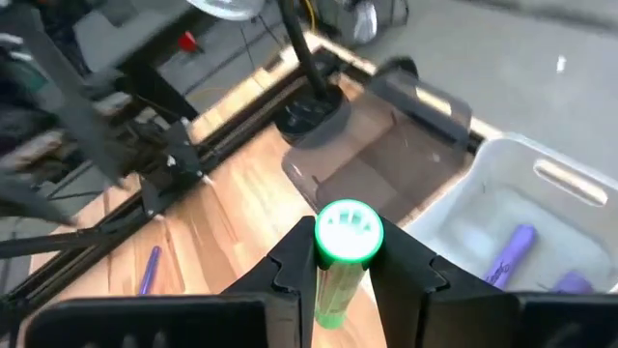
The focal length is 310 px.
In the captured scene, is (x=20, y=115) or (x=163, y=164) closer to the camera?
(x=20, y=115)

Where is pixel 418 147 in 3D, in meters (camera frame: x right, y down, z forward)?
(0.138, -0.036, 0.416)

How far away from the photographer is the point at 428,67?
5.720 ft

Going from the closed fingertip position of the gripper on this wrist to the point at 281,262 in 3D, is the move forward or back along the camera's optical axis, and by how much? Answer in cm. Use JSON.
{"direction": "back", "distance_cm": 3.8}

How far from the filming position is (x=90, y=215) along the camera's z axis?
0.65 meters

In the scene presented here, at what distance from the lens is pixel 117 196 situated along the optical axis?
2.099ft

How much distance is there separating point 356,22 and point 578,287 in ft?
5.97

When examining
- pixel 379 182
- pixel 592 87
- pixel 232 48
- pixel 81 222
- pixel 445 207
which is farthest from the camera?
pixel 232 48

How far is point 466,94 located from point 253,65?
165.3 cm

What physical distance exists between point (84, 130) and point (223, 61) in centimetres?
276.8

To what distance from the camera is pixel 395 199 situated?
0.39 meters

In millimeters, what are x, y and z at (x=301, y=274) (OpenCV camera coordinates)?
(-3, 21, 66)

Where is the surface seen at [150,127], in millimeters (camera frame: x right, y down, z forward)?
(-270, -77, 509)

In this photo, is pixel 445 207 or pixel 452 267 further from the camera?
pixel 445 207

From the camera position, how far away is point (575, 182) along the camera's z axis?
266 millimetres

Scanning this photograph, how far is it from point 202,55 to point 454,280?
11.070ft

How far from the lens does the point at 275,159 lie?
0.52 m

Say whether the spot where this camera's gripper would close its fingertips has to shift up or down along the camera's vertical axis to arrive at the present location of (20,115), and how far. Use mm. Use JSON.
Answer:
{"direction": "up", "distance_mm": 63}

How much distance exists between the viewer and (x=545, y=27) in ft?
5.20

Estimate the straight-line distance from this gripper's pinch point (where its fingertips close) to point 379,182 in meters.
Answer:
0.31

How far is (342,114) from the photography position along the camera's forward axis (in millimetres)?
433

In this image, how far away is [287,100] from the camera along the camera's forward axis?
55.0cm

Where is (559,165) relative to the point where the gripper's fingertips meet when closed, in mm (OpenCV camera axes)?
(202, -26, 160)

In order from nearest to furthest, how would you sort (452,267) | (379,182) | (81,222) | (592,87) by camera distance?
(452,267), (379,182), (81,222), (592,87)

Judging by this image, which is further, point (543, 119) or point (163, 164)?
point (543, 119)

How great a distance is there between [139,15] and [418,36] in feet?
5.30

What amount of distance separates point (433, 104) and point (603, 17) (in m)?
1.77
